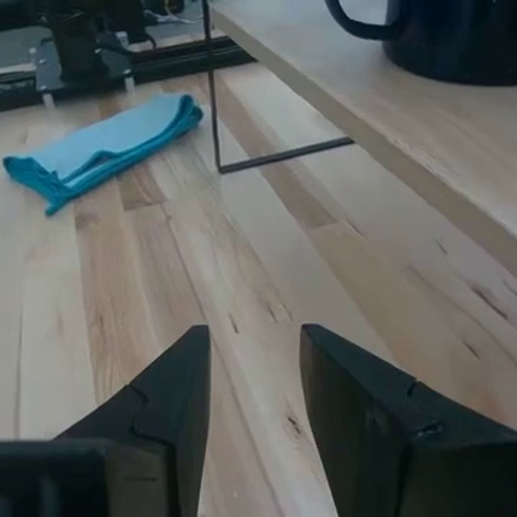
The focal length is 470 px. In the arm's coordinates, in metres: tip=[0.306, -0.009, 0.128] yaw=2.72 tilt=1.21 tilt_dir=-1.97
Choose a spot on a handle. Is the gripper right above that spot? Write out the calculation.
Handle: at (369, 30)
Where the gripper would land: below the image
Offset right in the image: about 0.067 m
Offset up in the image: about 0.169 m
Image right, in the arm's axes = (cos(yaw), sin(yaw)) = (cos(2.72), sin(2.72)) = (-0.912, 0.409)
Image up, in the arm's axes = (-sin(yaw), cos(yaw)) = (-0.409, -0.912)
Move = offset right * image right + offset up * image up = 0.067 * (-0.912, 0.409) + 0.169 * (-0.409, -0.912) = (-0.130, -0.127) m
New position = tip + move = (0.306, -0.009) + (-0.130, -0.127) = (0.176, -0.136) m
Distance to move = sqrt((-0.130)^2 + (-0.127)^2) = 0.182 m
Lined up (within 0.02 m)? 0.182 >= 0.02, so no
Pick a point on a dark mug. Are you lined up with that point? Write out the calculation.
Dark mug: at (471, 42)
Where the gripper would land: below the image
Offset right in the image: about 0.100 m
Offset up in the image: about 0.136 m
Image right, in the arm's axes = (cos(yaw), sin(yaw)) = (cos(2.72), sin(2.72)) = (-0.912, 0.409)
Image up, in the arm's axes = (-sin(yaw), cos(yaw)) = (-0.409, -0.912)
Move = offset right * image right + offset up * image up = 0.100 * (-0.912, 0.409) + 0.136 * (-0.409, -0.912) = (-0.147, -0.083) m
New position = tip + move = (0.306, -0.009) + (-0.147, -0.083) = (0.159, -0.092) m
Distance to move = sqrt((-0.147)^2 + (-0.083)^2) = 0.169 m
Lined up (within 0.02 m)? 0.169 >= 0.02, so no
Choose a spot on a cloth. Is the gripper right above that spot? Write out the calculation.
Cloth: at (66, 167)
Where the gripper would land: below the image
Offset right in the image: about -0.155 m
Offset up in the image: about 0.322 m
Image right, in the arm's axes = (cos(yaw), sin(yaw)) = (cos(2.72), sin(2.72)) = (-0.912, 0.409)
Image up, in the arm's axes = (-sin(yaw), cos(yaw)) = (-0.409, -0.912)
Move = offset right * image right + offset up * image up = -0.155 * (-0.912, 0.409) + 0.322 * (-0.409, -0.912) = (0.010, -0.357) m
New position = tip + move = (0.306, -0.009) + (0.010, -0.357) = (0.316, -0.366) m
Distance to move = sqrt(0.010^2 + (-0.357)^2) = 0.357 m
Lined up (within 0.02 m)? 0.357 >= 0.02, so no
